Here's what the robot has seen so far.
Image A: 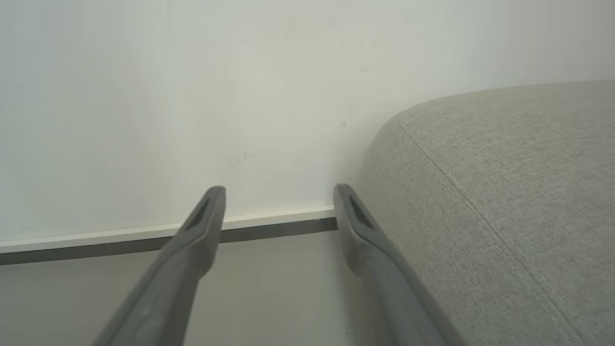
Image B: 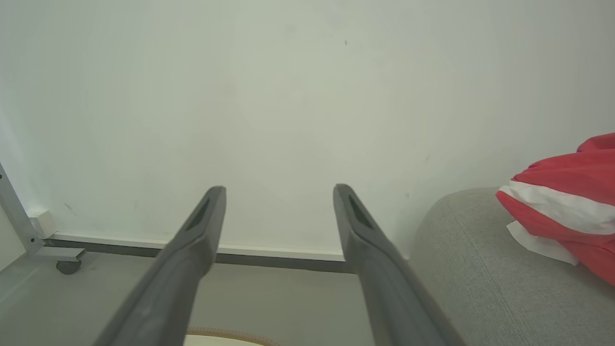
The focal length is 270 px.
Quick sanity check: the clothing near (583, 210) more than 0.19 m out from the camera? yes
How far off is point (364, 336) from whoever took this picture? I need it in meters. From where the picture was taken, point (364, 336) is about 0.587 m away.
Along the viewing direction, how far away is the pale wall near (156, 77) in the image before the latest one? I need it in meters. The depth of the pale wall near (156, 77) in the image before the latest one is 0.391 m.
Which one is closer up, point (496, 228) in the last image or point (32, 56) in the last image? Checking point (496, 228) in the last image against point (32, 56) in the last image, the one with less depth is point (496, 228) in the last image.
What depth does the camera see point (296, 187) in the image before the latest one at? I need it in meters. Point (296, 187) in the image before the latest one appears at a camera distance of 0.526 m.
